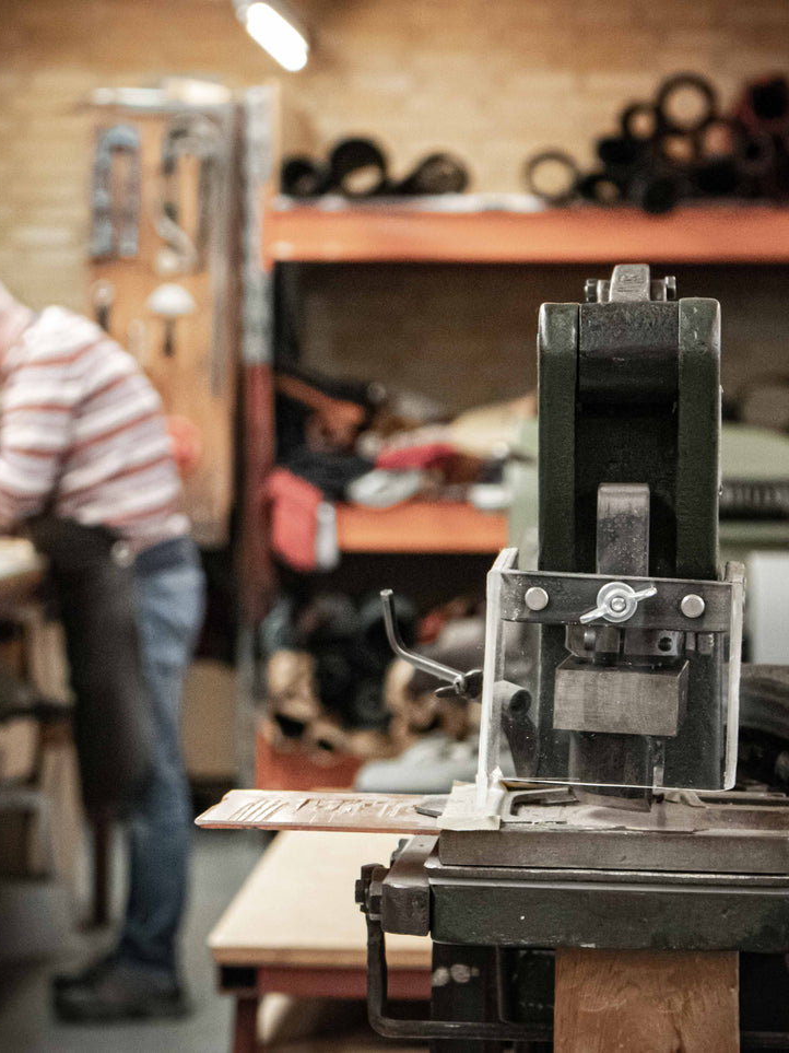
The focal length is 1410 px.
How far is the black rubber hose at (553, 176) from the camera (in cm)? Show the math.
Opposite edges: (524, 175), (583, 175)
Physical size ~ 20.3 cm
Apparent size = 583 - 524 = 59 px
Depth = focal length * physical size / apparent size = 1410 * 20.3 / 59 = 485.1 cm
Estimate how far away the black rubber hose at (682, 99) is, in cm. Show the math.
Opposite edges: (653, 103), (717, 103)
Physical size ~ 21.4 cm
Apparent size = 717 - 653 = 64 px
Depth = focal length * physical size / apparent size = 1410 * 21.4 / 64 = 471.5 cm
